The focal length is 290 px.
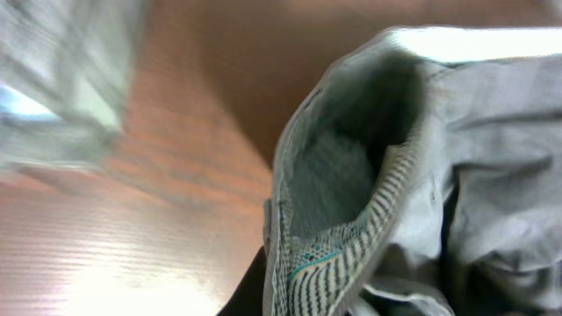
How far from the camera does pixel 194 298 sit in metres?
0.227

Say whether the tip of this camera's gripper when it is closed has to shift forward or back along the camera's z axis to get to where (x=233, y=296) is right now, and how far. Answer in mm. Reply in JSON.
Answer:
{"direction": "back", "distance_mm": 33}

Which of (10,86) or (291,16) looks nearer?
(10,86)

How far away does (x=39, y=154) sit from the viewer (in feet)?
0.566

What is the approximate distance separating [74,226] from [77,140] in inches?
2.38

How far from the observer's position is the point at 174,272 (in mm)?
220

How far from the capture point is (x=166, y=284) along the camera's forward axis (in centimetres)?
21.8

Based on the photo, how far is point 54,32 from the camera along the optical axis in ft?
0.516

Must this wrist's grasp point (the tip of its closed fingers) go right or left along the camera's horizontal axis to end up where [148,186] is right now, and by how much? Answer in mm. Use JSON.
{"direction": "left", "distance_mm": 99}

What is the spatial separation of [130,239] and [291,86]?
17.6 centimetres

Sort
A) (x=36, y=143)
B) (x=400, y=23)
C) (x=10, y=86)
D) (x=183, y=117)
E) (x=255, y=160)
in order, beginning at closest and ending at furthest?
(x=10, y=86), (x=36, y=143), (x=183, y=117), (x=255, y=160), (x=400, y=23)

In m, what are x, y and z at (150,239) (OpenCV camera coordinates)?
(-0.100, 0.061, 0.213)

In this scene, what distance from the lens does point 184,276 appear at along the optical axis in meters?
0.223

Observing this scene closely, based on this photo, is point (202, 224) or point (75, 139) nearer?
point (75, 139)

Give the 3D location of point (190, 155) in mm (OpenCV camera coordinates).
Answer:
(-73, -2, 222)

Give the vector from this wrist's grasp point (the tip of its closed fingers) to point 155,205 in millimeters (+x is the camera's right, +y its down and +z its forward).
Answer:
(-95, 2, 118)

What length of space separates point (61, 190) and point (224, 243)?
120mm

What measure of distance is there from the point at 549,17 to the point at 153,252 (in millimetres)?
565

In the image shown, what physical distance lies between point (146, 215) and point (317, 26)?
0.215m

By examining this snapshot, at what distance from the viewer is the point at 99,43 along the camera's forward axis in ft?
0.588

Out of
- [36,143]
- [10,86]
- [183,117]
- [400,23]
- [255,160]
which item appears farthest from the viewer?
[400,23]

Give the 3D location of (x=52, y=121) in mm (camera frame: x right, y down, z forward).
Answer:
(-143, -23, 174)

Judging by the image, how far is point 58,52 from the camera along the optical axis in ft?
0.529

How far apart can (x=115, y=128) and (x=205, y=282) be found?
0.136m

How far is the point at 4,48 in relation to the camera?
0.144 metres

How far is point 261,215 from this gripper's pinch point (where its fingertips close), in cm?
15.2
